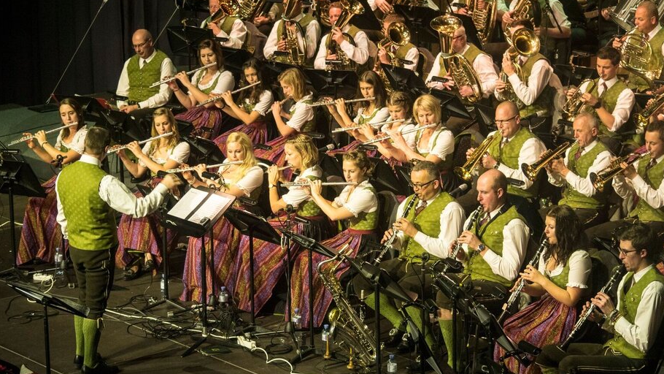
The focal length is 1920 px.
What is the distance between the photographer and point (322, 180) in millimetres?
14281

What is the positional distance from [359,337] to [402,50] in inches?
188

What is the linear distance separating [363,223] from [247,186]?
145cm

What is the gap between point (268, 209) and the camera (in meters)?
15.3

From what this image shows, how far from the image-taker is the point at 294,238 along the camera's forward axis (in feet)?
38.2

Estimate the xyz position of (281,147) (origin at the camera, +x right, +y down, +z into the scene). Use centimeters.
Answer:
(-43, -34, 1628)

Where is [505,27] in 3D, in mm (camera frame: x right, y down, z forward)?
(1468, -1351, 16299)

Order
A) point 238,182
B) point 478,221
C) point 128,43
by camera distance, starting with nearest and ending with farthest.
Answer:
point 478,221
point 238,182
point 128,43

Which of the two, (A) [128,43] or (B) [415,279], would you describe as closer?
(B) [415,279]

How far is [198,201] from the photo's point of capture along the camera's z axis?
12452 millimetres

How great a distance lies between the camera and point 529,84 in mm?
14658

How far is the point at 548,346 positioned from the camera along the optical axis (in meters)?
10.7

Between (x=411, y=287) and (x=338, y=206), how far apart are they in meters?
1.50

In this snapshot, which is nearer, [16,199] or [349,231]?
[349,231]

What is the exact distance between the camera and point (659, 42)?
14.2 m

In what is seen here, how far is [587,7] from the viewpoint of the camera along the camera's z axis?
17.4 meters

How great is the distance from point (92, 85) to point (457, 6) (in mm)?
9195

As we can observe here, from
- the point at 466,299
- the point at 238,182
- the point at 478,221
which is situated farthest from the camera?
the point at 238,182

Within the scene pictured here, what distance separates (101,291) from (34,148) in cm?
444

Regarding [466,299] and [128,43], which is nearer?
[466,299]

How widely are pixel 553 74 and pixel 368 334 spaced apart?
344cm

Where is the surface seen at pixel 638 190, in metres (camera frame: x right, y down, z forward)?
(1.97, 0.02, 12.33)

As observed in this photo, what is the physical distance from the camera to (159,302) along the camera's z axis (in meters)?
14.5
